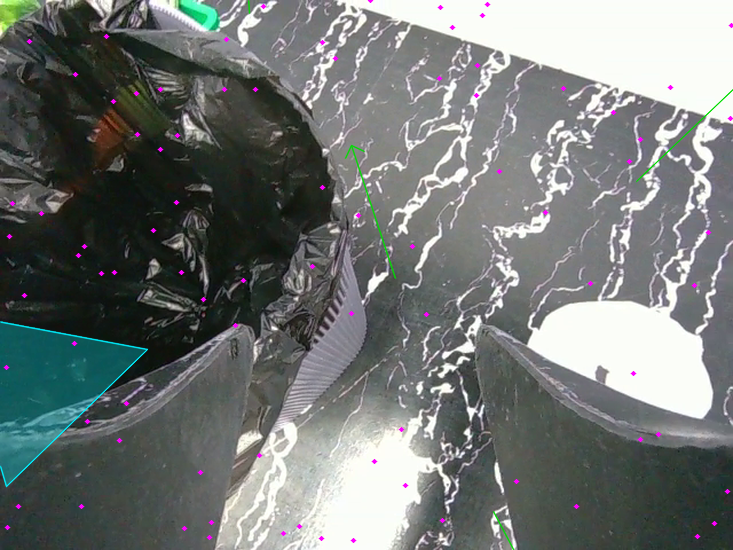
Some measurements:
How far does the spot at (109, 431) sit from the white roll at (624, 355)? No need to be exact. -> 15in
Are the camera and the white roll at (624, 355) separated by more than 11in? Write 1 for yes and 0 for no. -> 1
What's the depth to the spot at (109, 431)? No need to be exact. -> 3in
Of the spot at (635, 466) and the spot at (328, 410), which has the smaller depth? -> The spot at (635, 466)
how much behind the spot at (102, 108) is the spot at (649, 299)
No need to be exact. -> 6in
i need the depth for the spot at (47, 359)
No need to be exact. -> 13in
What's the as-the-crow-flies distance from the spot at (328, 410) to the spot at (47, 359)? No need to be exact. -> 10in
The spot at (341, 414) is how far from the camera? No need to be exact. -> 18in
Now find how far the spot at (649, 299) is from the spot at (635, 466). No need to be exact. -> 19in
